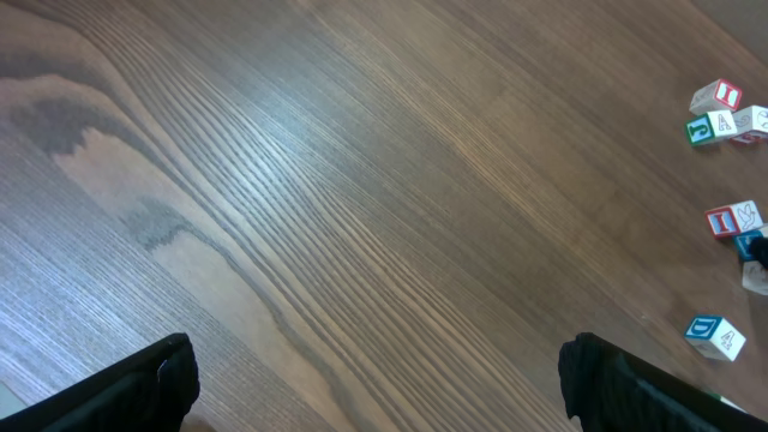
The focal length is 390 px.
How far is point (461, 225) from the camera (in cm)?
38.6
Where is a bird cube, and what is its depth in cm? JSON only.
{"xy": [713, 336], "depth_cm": 36.9}
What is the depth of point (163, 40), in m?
0.379
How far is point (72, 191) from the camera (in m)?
0.341
